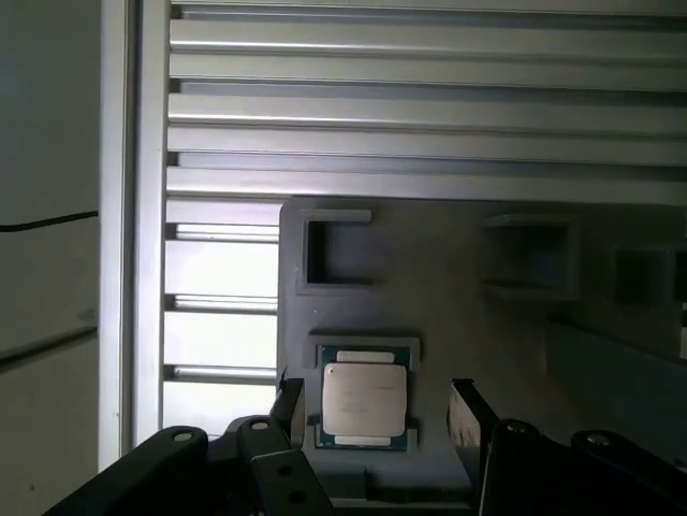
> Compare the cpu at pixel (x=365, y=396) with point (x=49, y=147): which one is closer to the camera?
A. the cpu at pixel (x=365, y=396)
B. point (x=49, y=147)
A
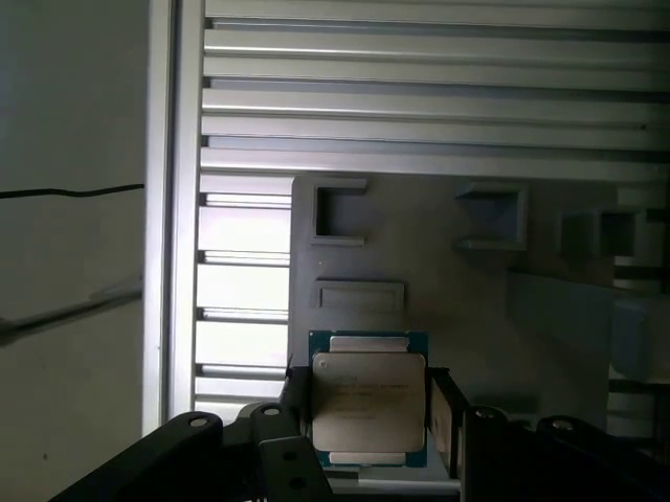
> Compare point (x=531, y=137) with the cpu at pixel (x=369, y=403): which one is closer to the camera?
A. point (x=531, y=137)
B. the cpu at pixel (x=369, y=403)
B
